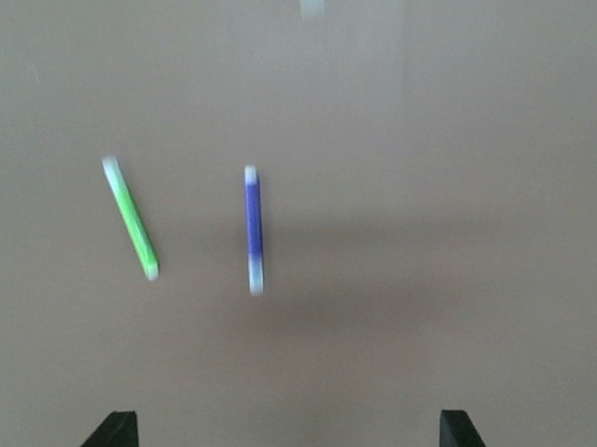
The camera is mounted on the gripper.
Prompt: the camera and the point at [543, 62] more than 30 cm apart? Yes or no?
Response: yes

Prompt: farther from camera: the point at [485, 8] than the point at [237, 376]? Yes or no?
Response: no

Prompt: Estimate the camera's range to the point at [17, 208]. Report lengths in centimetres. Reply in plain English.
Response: Around 59.0 cm.

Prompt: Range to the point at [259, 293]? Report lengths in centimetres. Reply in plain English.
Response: The depth is 58.9 cm.

